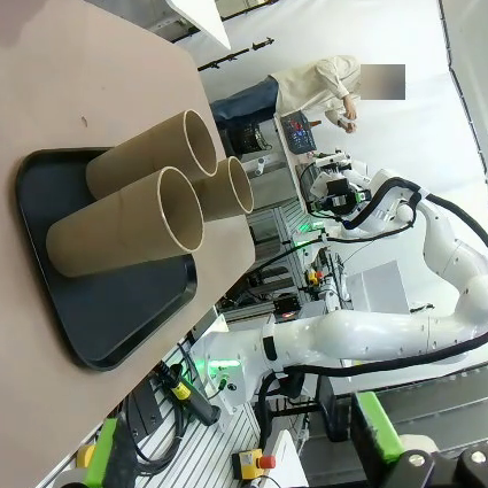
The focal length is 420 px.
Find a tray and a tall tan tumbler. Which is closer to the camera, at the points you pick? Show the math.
Tray: at (108, 311), depth ≈ 49.0 cm
Tall tan tumbler: at (146, 222), depth ≈ 35.9 cm
Comparison: 35.9 < 49.0
Answer: tall tan tumbler
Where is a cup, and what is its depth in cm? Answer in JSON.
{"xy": [225, 193], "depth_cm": 55.8}
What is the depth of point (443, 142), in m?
2.96
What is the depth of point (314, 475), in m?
3.36
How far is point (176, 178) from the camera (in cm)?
41.8
